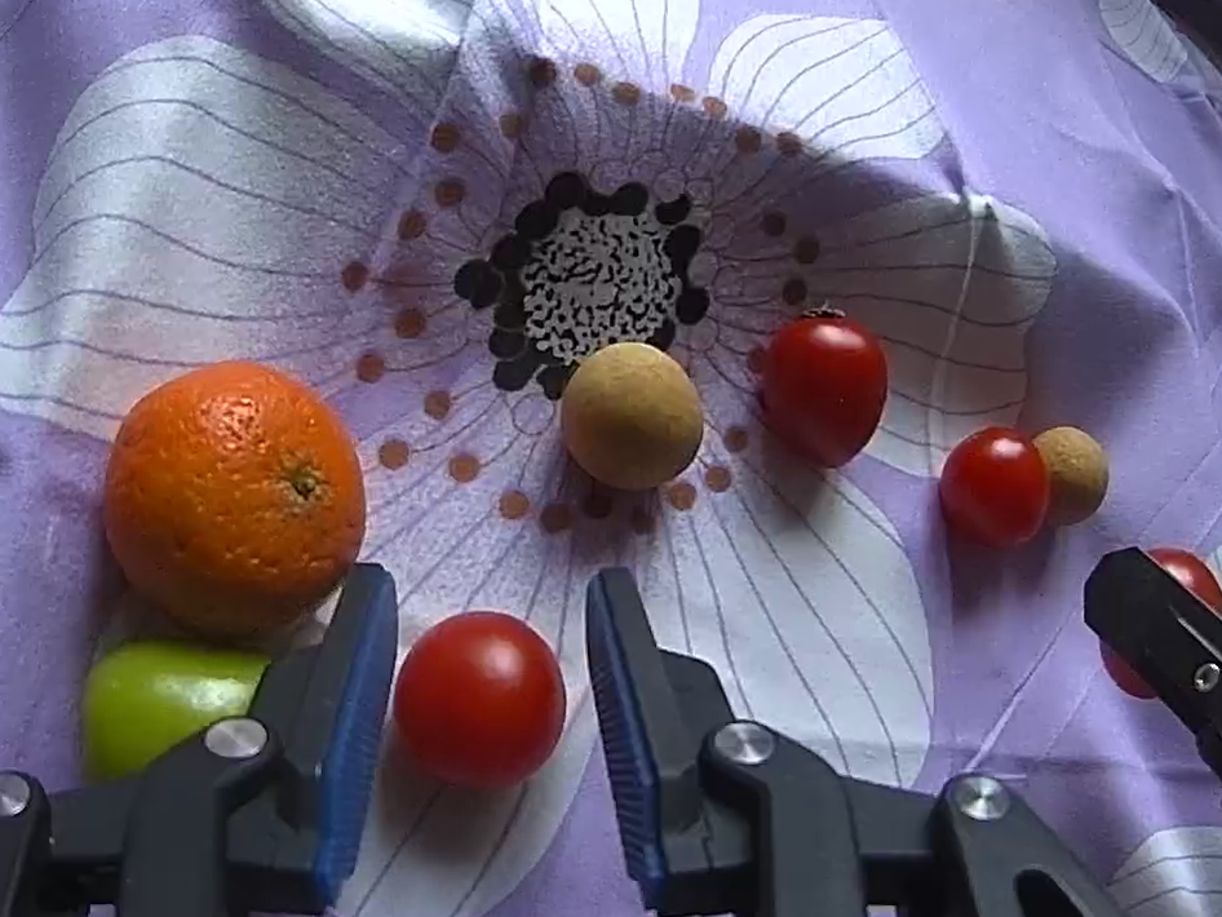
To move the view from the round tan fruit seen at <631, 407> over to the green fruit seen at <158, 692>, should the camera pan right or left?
left
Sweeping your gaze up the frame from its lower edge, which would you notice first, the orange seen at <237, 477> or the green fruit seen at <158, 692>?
the green fruit
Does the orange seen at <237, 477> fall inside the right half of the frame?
no
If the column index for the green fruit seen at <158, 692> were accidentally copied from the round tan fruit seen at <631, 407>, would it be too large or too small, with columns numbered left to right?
too large
